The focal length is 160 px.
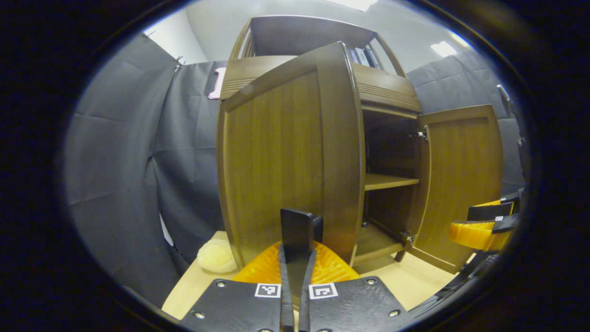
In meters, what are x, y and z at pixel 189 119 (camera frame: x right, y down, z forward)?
(-0.565, -0.287, 0.665)

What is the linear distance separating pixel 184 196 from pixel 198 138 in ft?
1.14

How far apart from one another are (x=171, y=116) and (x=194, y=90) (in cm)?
21.6

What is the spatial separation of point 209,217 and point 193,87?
2.786 ft

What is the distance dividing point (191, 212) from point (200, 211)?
0.06 meters

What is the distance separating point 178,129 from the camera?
0.65m

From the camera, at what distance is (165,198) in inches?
23.98

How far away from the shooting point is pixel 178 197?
63.6 centimetres

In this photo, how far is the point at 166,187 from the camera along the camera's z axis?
61.3 centimetres

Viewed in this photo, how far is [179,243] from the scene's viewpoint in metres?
0.61

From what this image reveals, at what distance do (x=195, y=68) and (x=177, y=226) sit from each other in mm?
1106

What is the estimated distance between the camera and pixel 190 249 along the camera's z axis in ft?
2.08

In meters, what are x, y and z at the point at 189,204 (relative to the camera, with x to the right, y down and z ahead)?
(-0.544, 0.223, 0.652)

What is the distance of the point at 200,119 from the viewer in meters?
0.68

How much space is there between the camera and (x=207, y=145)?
0.68m

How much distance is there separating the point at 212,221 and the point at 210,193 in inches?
6.63

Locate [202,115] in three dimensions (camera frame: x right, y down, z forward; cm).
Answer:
(-48.8, -30.8, 68.2)

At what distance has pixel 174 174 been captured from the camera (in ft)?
2.08
